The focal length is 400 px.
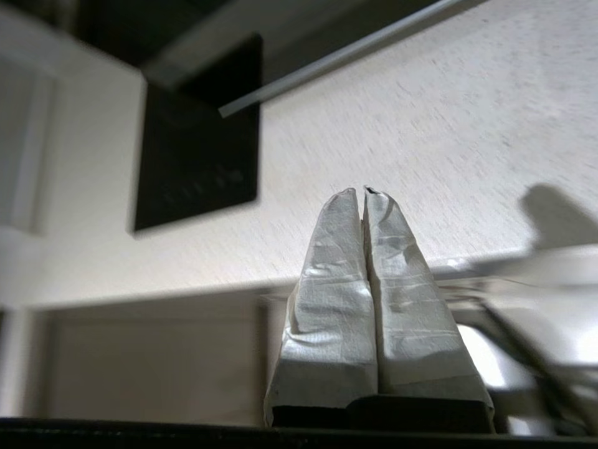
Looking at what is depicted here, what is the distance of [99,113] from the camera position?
898 mm

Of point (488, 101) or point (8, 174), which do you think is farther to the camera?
point (8, 174)

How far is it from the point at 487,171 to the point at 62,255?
89.6 centimetres

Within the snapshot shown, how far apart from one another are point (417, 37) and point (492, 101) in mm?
110

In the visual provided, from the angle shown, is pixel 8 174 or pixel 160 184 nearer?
pixel 160 184

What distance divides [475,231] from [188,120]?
469 mm

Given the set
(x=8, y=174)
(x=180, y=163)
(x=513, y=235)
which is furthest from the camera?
(x=8, y=174)

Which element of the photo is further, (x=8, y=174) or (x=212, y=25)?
(x=8, y=174)

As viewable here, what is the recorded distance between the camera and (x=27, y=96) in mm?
1076

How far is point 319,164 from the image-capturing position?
43.6 cm

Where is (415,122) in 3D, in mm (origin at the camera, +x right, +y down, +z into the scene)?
(108, -95, 366)

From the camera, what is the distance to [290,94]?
1.592 ft

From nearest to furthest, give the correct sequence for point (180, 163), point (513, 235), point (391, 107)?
point (513, 235), point (391, 107), point (180, 163)

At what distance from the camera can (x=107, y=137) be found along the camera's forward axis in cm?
84.3

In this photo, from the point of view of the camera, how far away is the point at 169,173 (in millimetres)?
635

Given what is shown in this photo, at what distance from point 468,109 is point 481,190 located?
7.4 cm

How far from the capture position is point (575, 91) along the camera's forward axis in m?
0.280

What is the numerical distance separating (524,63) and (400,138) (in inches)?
4.62

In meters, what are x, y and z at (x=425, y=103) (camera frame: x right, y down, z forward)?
(0.117, -0.111, 0.362)

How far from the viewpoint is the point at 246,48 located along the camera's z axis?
0.396 metres

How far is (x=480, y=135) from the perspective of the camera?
0.323m

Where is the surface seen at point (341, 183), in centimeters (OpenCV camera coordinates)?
(4.4, -4.2, 41.2)

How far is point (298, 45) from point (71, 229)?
71.9 cm
